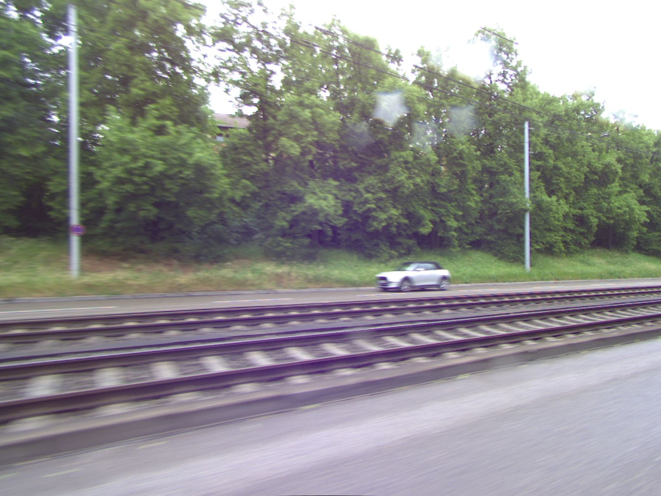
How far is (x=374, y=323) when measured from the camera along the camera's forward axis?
8.63m

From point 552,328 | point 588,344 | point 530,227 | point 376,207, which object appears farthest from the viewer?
point 530,227

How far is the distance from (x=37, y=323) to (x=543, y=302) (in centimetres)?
1298

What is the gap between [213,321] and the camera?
8380mm

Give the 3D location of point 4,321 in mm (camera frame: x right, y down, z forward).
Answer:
(-6357, 1387, 7905)

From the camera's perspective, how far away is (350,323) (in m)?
8.38

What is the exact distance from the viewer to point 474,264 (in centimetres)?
2727

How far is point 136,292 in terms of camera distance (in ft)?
51.1

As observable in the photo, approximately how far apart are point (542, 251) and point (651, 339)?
3149 cm

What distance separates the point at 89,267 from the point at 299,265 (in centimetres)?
944

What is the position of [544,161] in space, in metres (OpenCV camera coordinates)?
(18.19, -7.03, 34.66)

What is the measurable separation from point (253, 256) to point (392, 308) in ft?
40.5

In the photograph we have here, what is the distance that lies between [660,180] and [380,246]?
41550 mm

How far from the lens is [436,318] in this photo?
945 cm

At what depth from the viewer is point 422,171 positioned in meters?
26.2

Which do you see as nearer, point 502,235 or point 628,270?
point 502,235

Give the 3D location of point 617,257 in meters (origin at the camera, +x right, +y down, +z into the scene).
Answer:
(27.86, 0.89, 39.59)

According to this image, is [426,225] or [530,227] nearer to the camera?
[426,225]

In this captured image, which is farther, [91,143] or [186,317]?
[91,143]

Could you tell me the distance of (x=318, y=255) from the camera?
77.1ft

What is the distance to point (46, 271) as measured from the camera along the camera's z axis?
50.9ft

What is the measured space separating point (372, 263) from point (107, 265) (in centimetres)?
1358

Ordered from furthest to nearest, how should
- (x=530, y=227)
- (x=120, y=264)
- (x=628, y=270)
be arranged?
(x=628, y=270) → (x=530, y=227) → (x=120, y=264)
